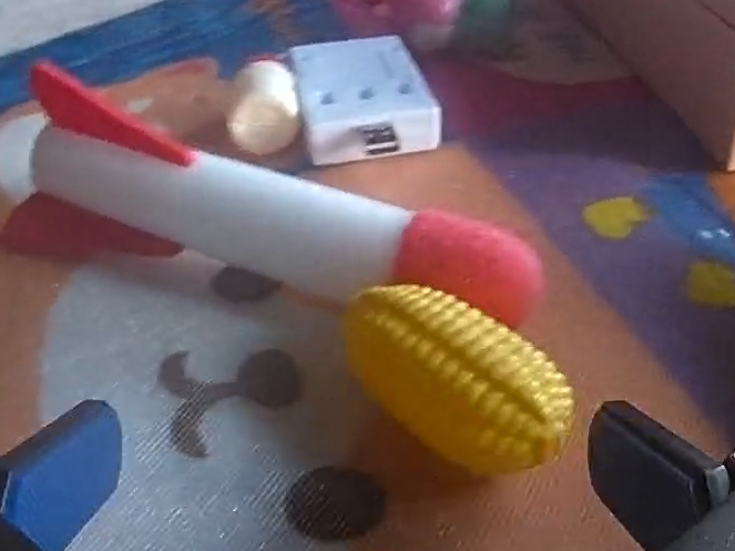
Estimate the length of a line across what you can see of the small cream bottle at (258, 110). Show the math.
Physical size ≈ 2.7 cm
Edge pixels: (225, 115), (299, 105)
Size in pixels = √((299 − 225)² + (115 − 105)²) = 75 px
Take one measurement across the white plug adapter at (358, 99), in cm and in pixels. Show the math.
Physical size ≈ 5.1 cm
Edge pixels: (299, 109), (431, 88)
Size in pixels = √((431 − 299)² + (109 − 88)²) = 134 px
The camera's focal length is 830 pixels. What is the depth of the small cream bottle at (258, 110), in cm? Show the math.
Distance = focal length × physical size / size in pixels = 830 × 2.7 / 75 = 29.9 cm
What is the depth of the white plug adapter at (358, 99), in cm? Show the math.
Distance = focal length × physical size / size in pixels = 830 × 5.1 / 134 = 31.6 cm
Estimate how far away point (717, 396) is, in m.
0.196
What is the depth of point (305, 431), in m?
0.198
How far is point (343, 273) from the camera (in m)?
0.221
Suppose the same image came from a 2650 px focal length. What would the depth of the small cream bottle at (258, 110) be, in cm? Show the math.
Distance = focal length × physical size / size in pixels = 2650 × 2.7 / 75 = 95.4 cm
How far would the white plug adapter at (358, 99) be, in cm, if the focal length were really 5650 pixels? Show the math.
Distance = focal length × physical size / size in pixels = 5650 × 5.1 / 134 = 215.0 cm
